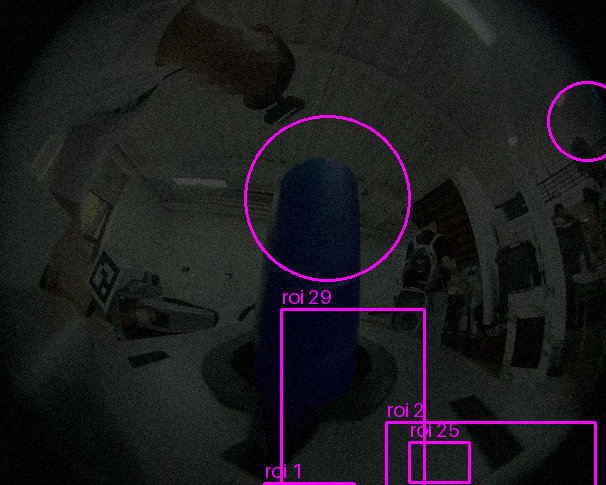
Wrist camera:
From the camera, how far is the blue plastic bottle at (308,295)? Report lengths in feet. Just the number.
0.2

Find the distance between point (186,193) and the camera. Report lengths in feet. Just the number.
9.5

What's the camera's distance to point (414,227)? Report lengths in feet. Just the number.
11.6

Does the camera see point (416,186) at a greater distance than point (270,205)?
nope

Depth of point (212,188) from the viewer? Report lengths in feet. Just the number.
9.1

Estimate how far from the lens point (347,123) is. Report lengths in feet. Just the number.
4.8

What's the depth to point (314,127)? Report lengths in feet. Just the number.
5.1

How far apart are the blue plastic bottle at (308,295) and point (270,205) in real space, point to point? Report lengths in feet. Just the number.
10.3

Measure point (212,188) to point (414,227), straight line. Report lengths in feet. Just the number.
17.5

